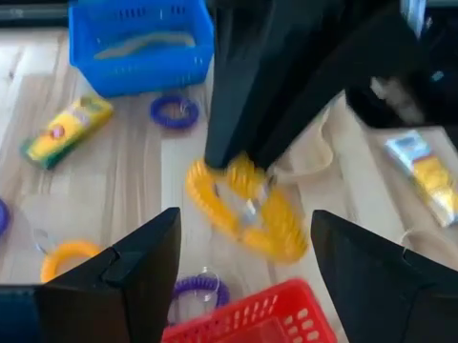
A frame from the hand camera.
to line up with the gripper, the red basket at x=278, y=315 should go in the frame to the left.
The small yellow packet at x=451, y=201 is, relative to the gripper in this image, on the right.
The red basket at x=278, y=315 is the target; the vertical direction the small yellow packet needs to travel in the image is down.
